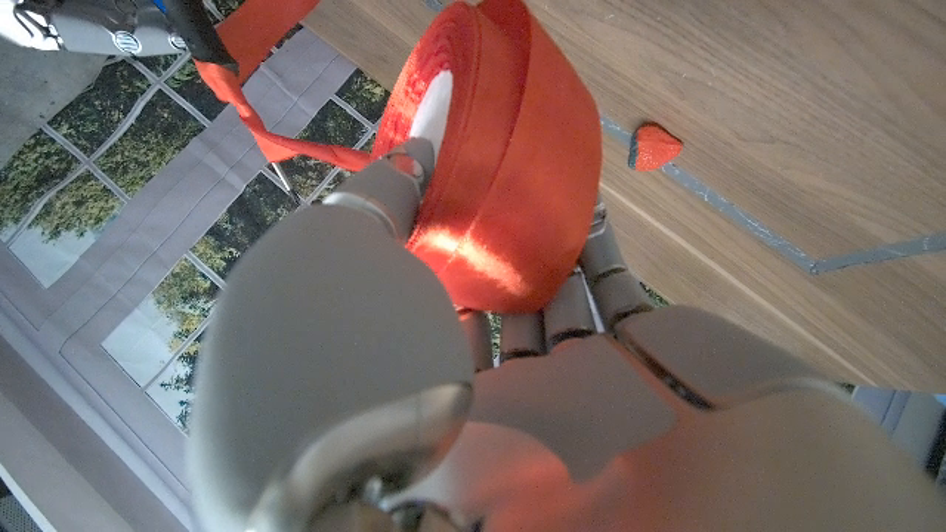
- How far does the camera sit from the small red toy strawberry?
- about 34.3 cm
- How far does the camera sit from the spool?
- about 9.5 cm
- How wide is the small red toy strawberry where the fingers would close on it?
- about 4.4 cm
